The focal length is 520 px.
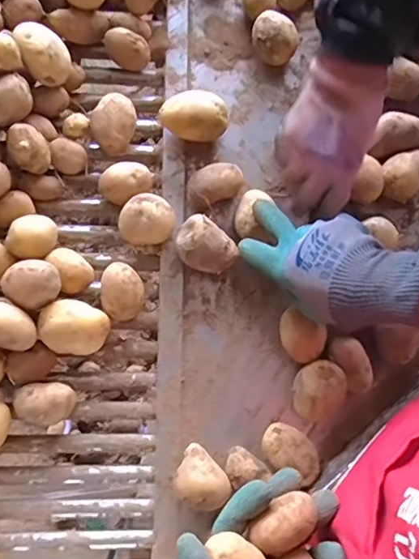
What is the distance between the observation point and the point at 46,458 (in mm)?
511

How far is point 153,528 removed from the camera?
0.51 metres

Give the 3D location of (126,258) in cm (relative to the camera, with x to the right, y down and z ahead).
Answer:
(-8.9, -2.2, 55.7)

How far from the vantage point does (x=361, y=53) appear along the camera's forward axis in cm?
43.1

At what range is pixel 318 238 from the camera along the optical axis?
1.470ft

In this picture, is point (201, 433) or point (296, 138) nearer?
point (296, 138)

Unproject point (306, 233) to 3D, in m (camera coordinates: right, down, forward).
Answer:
(0.084, -0.039, 0.455)

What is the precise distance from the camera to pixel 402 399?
0.53 metres

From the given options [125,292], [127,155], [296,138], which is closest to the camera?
[296,138]

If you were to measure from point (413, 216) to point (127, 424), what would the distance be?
38.0 cm

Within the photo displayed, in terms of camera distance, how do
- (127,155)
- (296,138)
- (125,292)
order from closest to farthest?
1. (296,138)
2. (125,292)
3. (127,155)

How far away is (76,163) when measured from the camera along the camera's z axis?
1.784 feet

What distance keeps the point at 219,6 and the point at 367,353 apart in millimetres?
421

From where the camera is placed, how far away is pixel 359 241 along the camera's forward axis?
44.3 centimetres

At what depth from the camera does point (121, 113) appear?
539 millimetres

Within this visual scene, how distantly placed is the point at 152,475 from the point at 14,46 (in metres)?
0.43

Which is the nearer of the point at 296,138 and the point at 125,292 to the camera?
the point at 296,138

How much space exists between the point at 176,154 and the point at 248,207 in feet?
0.34

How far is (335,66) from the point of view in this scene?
0.44m

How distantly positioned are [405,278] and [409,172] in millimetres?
194

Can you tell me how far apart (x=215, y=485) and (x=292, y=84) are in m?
0.43

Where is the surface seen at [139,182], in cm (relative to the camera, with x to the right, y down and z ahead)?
(-7.1, -9.9, 53.7)
